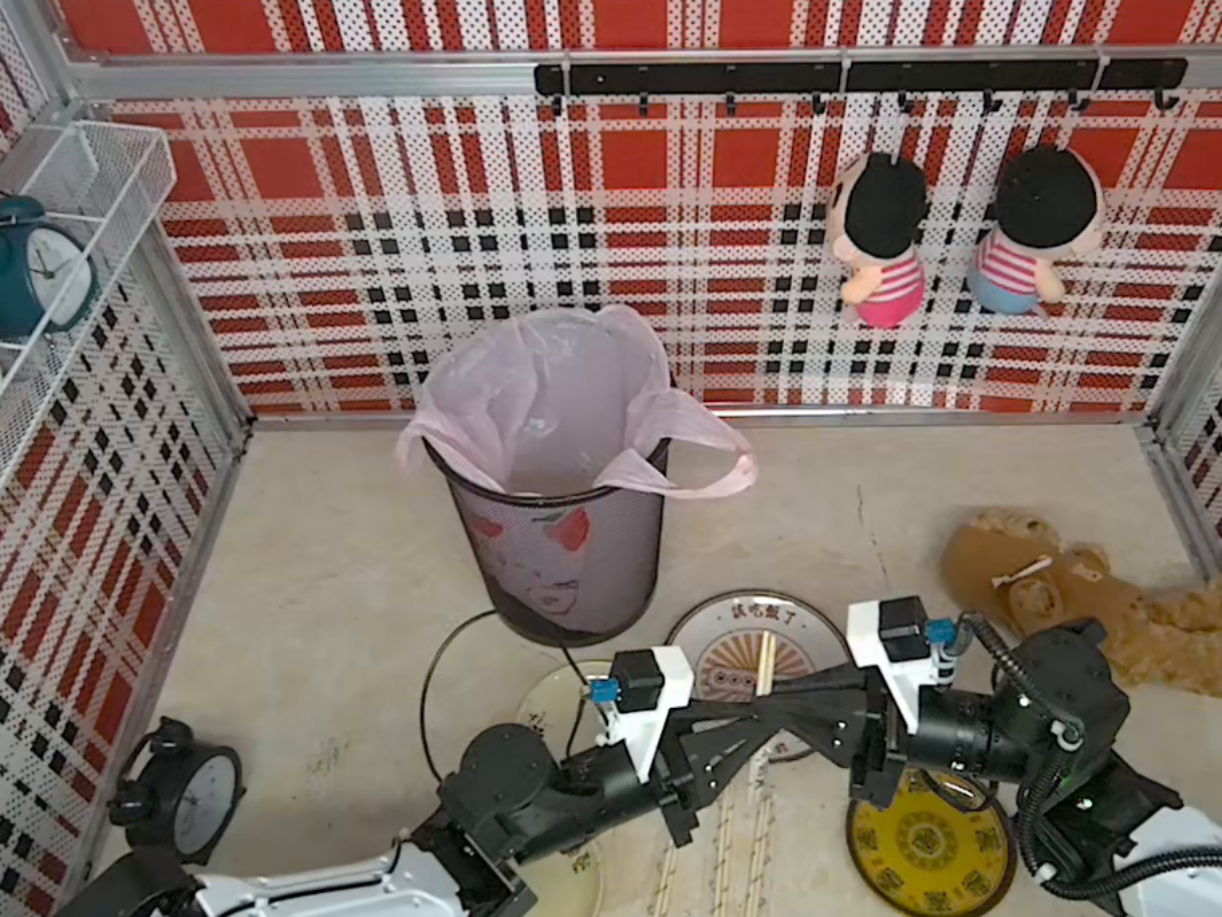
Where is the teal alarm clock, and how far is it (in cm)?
(22, 276), 72.5 cm
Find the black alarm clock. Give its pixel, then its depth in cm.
(176, 792), 82.5 cm
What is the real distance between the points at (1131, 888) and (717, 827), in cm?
40.1
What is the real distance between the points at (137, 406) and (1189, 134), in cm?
113.3
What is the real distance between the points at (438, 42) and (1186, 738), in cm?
95.2
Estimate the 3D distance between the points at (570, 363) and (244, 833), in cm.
53.5
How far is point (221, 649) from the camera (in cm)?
104.4
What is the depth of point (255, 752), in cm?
96.2
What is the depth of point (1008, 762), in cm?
64.5
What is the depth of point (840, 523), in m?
1.16
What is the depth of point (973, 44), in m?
0.92
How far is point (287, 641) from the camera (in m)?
1.05
